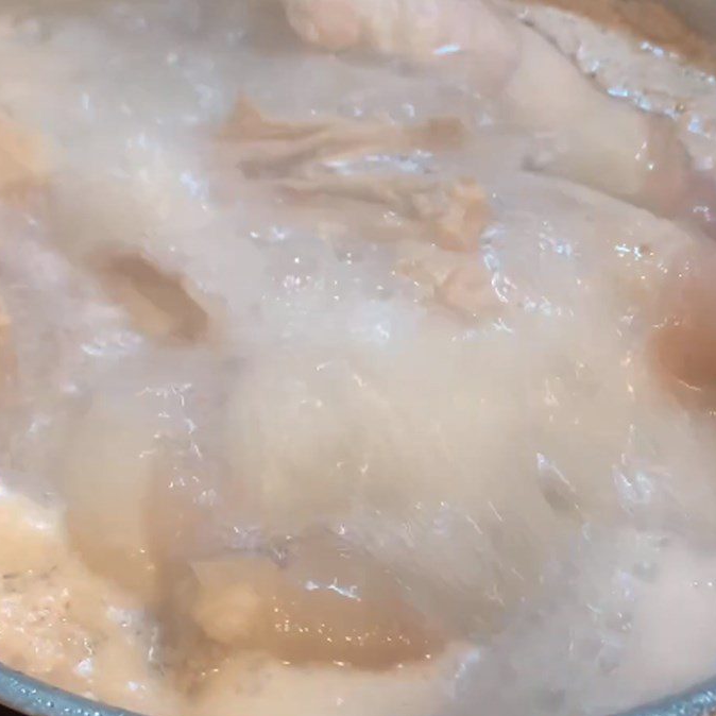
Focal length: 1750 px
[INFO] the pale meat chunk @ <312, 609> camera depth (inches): 18
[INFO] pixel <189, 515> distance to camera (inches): 19
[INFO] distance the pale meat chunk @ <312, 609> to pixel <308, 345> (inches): 4
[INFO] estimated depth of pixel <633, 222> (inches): 21
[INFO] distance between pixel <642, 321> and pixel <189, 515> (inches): 6
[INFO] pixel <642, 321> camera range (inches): 21
